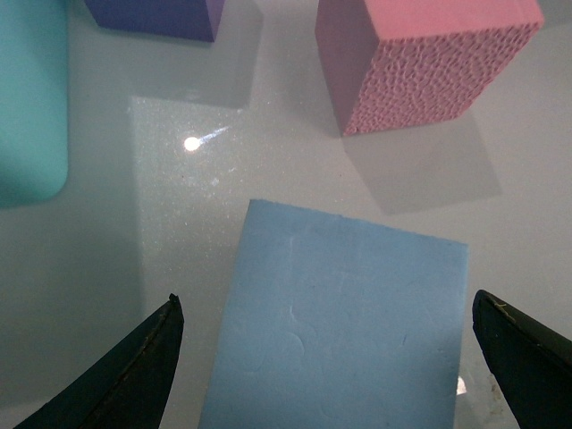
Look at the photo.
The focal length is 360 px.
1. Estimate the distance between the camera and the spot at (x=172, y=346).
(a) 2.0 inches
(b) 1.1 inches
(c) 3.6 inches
(c) 3.6 inches
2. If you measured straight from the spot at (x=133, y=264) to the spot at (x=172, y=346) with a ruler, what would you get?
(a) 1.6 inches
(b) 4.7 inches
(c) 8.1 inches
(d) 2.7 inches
(d) 2.7 inches
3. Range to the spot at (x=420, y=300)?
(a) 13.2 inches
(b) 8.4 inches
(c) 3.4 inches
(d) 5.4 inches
(c) 3.4 inches
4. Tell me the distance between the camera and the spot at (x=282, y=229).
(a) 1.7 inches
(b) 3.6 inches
(b) 3.6 inches
